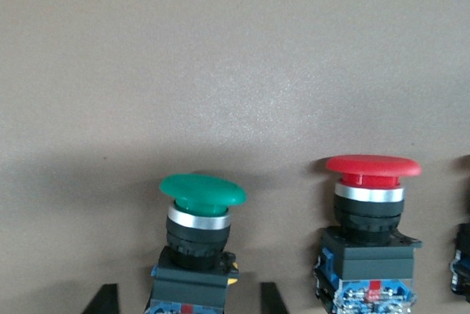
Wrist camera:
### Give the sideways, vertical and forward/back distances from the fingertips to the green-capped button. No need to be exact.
right 1 cm, up 6 cm, back 2 cm

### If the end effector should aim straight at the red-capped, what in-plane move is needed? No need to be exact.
right 8 cm, up 7 cm

